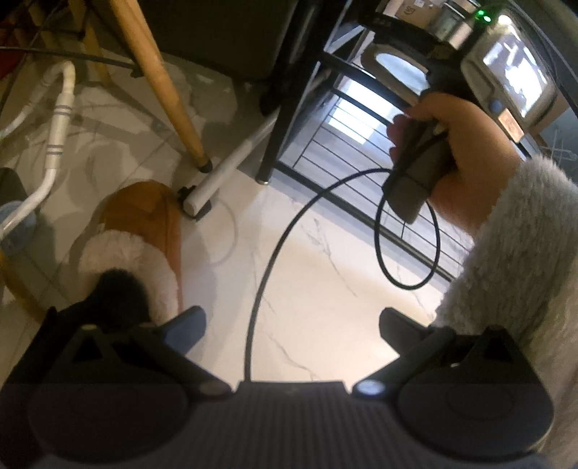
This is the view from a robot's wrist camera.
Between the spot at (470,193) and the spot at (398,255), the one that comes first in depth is the spot at (470,193).
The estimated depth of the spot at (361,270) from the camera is 45.7 cm.
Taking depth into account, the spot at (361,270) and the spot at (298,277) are 11.9 cm apart.
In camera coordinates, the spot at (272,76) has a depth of 44.1 cm.
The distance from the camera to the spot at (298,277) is 41.7 cm.
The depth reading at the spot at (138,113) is 44.0 cm.
